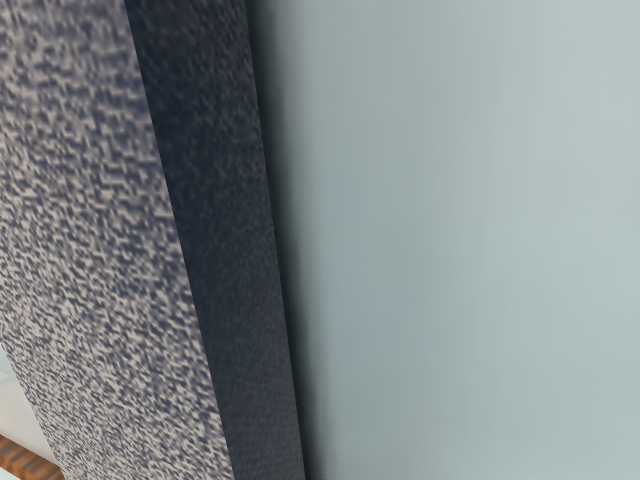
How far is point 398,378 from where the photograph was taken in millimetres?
281

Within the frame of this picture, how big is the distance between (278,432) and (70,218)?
0.669ft

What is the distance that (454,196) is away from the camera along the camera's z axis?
214 millimetres

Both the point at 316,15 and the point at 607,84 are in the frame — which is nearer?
the point at 607,84

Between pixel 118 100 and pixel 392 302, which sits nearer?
pixel 118 100

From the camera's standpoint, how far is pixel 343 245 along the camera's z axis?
0.846 feet

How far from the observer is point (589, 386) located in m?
0.222

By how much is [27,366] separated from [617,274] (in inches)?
16.85

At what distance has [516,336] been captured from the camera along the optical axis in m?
0.230

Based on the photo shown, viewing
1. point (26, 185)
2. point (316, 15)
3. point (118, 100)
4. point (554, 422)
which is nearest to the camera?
point (118, 100)

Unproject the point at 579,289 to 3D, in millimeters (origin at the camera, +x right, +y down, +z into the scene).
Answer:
(158, 30, 204)

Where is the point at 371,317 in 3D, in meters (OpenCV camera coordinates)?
(0.042, 0.062, 0.271)

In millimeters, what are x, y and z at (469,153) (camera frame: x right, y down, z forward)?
(90, -52, 202)

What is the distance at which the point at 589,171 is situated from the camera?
0.599ft

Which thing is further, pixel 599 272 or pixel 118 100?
pixel 599 272

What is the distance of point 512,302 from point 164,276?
0.702 ft

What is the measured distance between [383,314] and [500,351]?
85 millimetres

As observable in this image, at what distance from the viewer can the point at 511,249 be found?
212mm

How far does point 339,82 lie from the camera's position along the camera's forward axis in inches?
8.58

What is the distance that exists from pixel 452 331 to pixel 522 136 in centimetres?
13.9

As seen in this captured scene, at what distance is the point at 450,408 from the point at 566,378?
87mm

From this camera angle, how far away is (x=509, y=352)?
23.5cm

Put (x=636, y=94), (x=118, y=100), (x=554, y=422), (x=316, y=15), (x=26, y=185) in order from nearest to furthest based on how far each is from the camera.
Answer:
(x=118, y=100), (x=636, y=94), (x=26, y=185), (x=316, y=15), (x=554, y=422)
